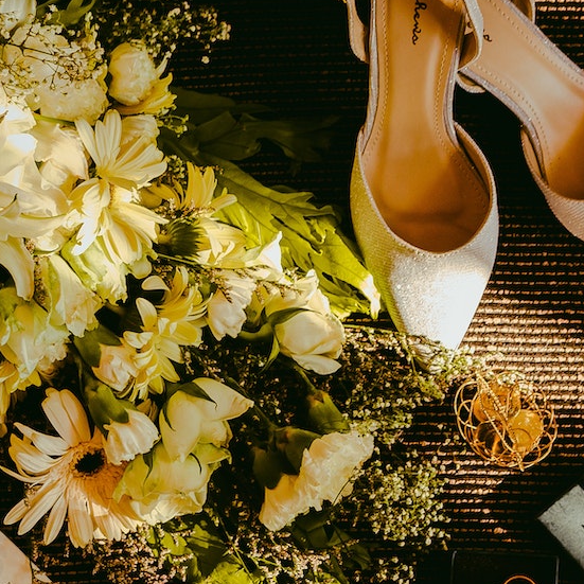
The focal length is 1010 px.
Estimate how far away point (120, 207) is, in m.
0.404
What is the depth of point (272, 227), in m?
0.506
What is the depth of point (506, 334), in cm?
55.6
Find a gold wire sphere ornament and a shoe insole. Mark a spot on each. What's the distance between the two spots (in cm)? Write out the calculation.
Gold wire sphere ornament: at (505, 420), depth ~ 53.9 cm
Shoe insole: at (556, 104), depth ~ 55.1 cm
Difference across the image ~ 17.4 cm
Depth difference = 55.1 - 53.9 = 1.2 cm
Total distance = sqrt(difference across the image**2 + depth difference**2) = sqrt(17.4**2 + 1.2**2) = 17.4 cm
